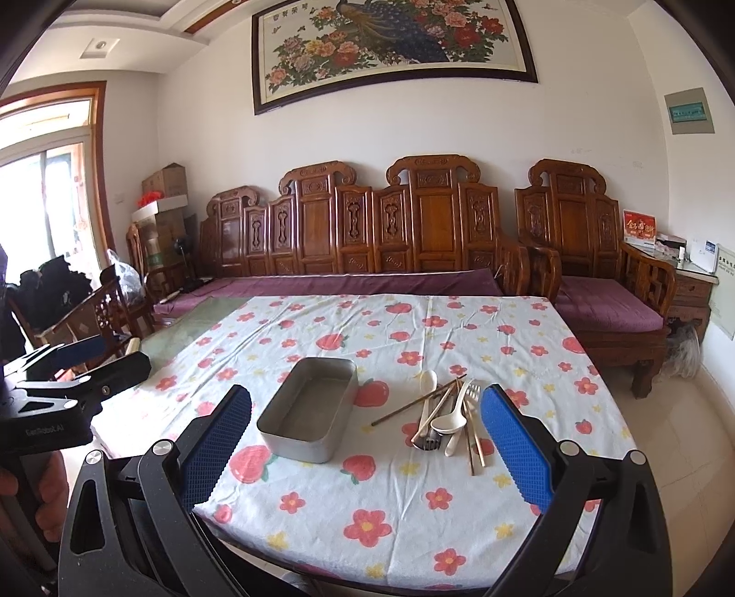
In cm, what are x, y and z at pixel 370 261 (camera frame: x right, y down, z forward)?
(2.8, -27.5, 159.2)

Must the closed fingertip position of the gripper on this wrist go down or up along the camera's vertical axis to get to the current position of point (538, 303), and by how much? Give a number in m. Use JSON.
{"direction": "up", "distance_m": 0.058}

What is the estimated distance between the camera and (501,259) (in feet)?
4.138

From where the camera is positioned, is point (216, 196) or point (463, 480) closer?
point (463, 480)

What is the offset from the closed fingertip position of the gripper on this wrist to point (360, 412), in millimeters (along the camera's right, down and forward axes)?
(-11, 142, 343)

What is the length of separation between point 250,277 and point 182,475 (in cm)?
188.9

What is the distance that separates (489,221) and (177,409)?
1541mm

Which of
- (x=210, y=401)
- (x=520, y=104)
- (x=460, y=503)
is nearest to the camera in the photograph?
(x=460, y=503)

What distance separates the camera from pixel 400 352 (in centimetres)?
63.5

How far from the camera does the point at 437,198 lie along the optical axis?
4.643ft

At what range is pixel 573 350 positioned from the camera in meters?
0.536

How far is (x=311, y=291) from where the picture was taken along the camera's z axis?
4.616 feet

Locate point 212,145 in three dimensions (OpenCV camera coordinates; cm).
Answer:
(-118.4, -127.0, 167.6)

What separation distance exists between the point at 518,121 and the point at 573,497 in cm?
174.6

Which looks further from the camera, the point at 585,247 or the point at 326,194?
the point at 326,194

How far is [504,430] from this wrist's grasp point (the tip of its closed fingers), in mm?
64

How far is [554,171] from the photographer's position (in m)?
1.165

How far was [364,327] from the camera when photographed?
76.1 cm

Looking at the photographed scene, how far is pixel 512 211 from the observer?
1365 millimetres

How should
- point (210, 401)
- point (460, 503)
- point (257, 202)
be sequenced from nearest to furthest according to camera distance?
point (460, 503) < point (210, 401) < point (257, 202)

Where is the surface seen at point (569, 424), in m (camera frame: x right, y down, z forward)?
(0.343, 0.192, 0.357)

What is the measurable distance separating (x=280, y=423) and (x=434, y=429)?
0.262m

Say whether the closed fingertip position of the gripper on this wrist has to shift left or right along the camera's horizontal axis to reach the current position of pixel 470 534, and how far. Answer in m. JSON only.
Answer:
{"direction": "right", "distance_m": 0.125}

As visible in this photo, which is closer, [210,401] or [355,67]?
[210,401]

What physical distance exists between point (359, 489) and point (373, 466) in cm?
4.5

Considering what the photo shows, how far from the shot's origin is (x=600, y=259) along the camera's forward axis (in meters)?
1.170

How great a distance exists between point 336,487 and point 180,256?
2.069 metres
